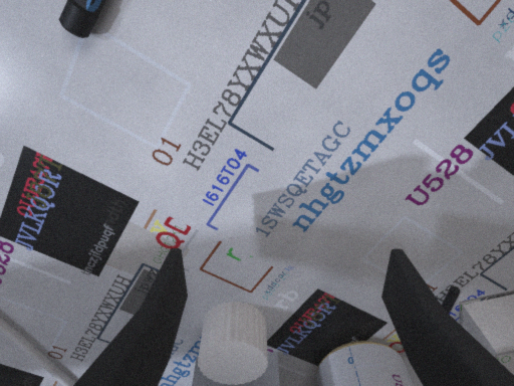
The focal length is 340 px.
(1) what is distance of the cap located at (x=233, y=344) to the camera
Measure in meters.
Solution: 0.163
(2) Tell me how far it is between the cap located at (x=233, y=344) and the spot at pixel (x=188, y=231). Measure in meters.
Solution: 0.059
(3) Please tell me the depth of the spot at pixel (x=174, y=227) as seen from the camera. Measure in meters.
Solution: 0.159
